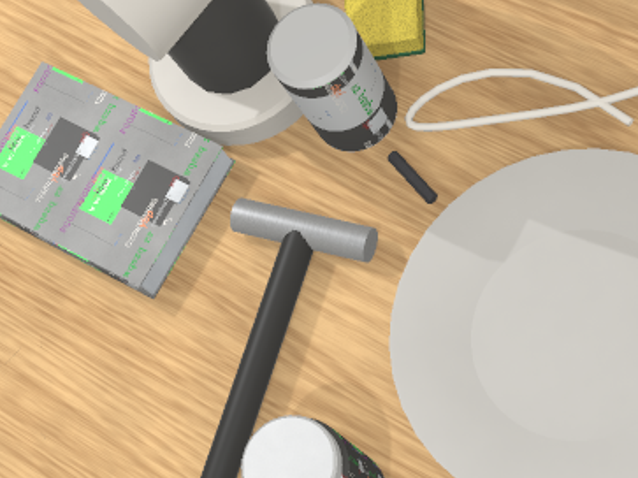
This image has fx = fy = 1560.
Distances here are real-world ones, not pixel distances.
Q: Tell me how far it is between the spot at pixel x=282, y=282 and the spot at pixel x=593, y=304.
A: roughly 22.7 cm
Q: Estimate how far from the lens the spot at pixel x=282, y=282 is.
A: Around 114.6 cm.
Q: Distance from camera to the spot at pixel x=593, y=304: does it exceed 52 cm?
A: Yes.
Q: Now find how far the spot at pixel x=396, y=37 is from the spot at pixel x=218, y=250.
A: My estimate is 21.1 cm.
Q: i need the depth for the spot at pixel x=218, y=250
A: Roughly 119.9 cm from the viewpoint.
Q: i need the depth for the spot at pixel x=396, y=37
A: The camera is 118.2 cm from the spot at pixel x=396, y=37.
